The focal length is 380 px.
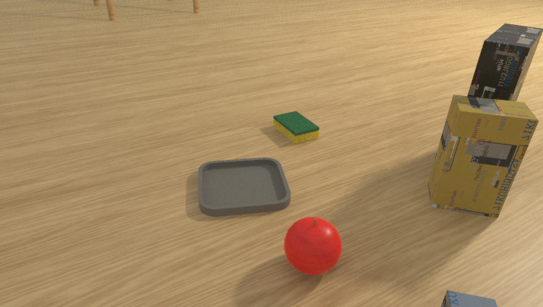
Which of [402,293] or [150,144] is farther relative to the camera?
[150,144]

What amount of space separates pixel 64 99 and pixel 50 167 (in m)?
0.315

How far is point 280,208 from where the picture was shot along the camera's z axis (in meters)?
0.572

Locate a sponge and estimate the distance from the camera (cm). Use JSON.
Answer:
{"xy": [296, 127], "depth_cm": 75.5}

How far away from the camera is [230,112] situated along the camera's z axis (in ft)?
2.850

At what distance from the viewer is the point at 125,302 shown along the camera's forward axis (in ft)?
1.407

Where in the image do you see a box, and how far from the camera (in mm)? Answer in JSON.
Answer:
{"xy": [479, 154], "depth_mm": 527}

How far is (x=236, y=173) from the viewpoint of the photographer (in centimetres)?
65.0

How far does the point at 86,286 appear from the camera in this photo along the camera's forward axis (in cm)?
44.7

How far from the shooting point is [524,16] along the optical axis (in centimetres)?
191.0

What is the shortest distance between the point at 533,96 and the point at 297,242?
2.908ft

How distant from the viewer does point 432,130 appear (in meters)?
0.811

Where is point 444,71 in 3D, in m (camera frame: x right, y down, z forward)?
(0.518, -0.245, 1.147)

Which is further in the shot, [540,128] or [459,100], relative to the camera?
[540,128]

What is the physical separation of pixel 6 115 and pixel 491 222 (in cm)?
95.6

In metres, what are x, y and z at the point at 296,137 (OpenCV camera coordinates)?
(0.048, -0.030, 0.739)

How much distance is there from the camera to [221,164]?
0.661 m

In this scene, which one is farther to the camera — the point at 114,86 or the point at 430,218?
the point at 114,86

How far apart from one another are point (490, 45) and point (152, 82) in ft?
2.578

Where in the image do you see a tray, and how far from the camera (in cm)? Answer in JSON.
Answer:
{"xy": [242, 187], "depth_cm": 61.7}
